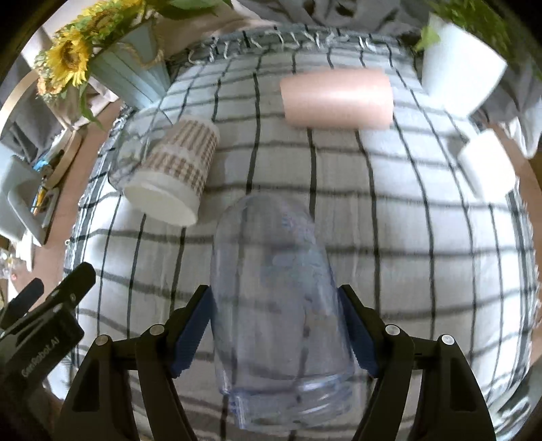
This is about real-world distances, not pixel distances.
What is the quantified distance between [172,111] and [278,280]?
31.5 centimetres

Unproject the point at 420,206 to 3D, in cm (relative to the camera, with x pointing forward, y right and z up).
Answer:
(16.5, 14.2, 2.6)

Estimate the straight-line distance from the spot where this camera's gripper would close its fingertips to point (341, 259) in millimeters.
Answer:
64

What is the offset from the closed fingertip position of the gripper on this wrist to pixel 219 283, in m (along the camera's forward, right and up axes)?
(-0.025, -0.030, 0.011)

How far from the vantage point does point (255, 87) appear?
250mm

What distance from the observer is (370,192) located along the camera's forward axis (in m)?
0.18

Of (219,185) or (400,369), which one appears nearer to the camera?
(400,369)

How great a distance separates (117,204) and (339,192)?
0.27 meters

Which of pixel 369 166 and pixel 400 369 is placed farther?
pixel 369 166

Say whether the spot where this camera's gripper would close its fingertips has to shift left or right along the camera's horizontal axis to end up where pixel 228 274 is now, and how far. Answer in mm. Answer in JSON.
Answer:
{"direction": "left", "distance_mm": 24}

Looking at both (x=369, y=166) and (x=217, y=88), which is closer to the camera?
(x=369, y=166)

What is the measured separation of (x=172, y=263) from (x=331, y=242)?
0.14 meters

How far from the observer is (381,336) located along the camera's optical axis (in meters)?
0.07

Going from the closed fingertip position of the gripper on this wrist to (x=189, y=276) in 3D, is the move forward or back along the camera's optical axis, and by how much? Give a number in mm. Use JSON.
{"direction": "forward", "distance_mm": 44}

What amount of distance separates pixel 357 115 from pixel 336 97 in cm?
2.7

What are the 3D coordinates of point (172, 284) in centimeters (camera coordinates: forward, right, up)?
(17.4, -9.4, -4.7)

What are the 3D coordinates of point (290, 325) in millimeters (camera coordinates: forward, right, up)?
(86, 7, -40)

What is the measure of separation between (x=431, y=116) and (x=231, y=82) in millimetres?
308

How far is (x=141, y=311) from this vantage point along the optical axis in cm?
16.8

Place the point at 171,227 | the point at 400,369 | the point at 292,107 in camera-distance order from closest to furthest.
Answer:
the point at 400,369 < the point at 292,107 < the point at 171,227

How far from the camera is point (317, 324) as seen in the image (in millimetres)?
85

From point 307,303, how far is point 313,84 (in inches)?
7.25

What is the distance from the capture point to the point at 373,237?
0.16 metres

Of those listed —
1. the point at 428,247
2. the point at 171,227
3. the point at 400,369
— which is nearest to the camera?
the point at 400,369

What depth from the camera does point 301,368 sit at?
7.6 cm

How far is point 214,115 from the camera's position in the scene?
0.783 ft

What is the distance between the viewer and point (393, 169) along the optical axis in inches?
7.12
